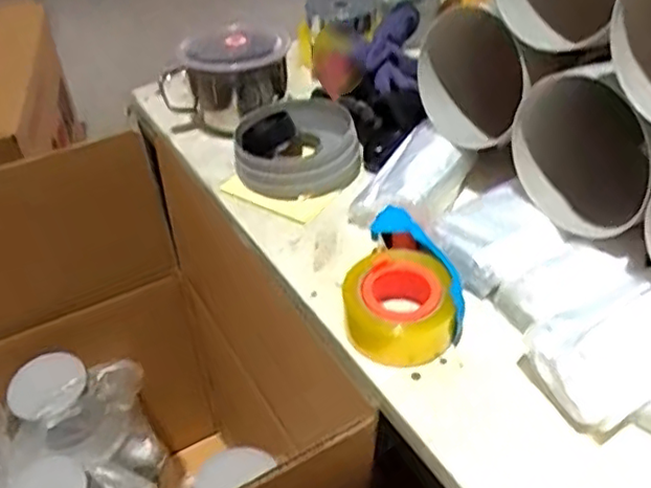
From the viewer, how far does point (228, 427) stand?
121.2 cm

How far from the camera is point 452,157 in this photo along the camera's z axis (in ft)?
2.499

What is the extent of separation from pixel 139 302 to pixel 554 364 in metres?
0.594

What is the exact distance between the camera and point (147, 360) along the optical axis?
1.043m

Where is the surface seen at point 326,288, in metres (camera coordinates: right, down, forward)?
(0.001, 0.047, 0.719)

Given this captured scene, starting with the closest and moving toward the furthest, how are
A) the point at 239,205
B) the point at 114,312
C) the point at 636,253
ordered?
the point at 636,253, the point at 239,205, the point at 114,312

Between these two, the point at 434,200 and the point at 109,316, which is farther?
the point at 109,316

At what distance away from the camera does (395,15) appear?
37.25 inches

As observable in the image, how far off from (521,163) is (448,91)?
0.189m

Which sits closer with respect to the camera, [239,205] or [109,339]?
[239,205]

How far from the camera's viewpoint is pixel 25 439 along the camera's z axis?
812mm

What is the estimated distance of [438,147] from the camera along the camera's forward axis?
769 millimetres

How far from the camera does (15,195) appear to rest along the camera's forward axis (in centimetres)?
72.9

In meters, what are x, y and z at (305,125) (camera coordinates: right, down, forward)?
(-0.025, -0.148, 0.839)

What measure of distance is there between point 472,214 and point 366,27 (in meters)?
0.390

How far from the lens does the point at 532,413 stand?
58.6cm

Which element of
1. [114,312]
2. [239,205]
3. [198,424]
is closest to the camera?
[239,205]

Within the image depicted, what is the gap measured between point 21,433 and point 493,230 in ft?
1.979

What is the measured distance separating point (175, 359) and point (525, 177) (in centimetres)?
64.0

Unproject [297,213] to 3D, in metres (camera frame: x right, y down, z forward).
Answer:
(-0.033, -0.036, 0.796)

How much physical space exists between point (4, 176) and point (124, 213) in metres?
0.170

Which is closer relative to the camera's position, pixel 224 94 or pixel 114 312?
pixel 224 94

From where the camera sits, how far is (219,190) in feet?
2.647
